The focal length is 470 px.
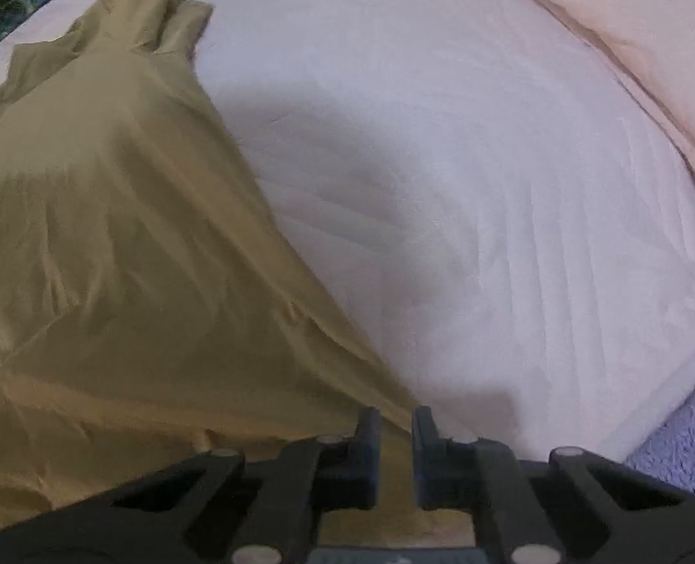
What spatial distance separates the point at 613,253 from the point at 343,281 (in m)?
0.164

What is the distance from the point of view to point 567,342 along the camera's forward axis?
0.795 ft

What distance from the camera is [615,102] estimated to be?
0.981ft

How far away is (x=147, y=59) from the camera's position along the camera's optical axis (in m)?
0.345

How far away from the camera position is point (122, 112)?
13.07 inches

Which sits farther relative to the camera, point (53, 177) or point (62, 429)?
point (53, 177)

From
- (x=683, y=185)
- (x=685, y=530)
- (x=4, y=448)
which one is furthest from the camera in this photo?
(x=683, y=185)

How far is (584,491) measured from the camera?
0.218 feet

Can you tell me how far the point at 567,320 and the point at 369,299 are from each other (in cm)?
11.2

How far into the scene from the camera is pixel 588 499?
0.208 ft

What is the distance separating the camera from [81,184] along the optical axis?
32.1 cm

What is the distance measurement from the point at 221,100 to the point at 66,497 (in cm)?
29.8

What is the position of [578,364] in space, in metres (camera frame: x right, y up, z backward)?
(0.125, -0.045, -0.237)

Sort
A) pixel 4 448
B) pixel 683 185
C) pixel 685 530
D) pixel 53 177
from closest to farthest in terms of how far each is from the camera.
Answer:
pixel 685 530 < pixel 4 448 < pixel 683 185 < pixel 53 177

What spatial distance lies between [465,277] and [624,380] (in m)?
0.109

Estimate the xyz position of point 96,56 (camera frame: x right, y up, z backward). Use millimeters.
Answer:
(-241, 214, -373)

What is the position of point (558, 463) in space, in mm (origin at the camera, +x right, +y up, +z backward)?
(38, -33, -78)

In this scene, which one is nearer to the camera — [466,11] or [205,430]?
[205,430]

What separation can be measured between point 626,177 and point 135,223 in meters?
0.327

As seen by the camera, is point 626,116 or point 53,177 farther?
point 53,177

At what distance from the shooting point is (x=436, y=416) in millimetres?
238

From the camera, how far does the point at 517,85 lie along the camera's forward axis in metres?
0.316

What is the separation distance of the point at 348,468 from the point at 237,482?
0.073ft
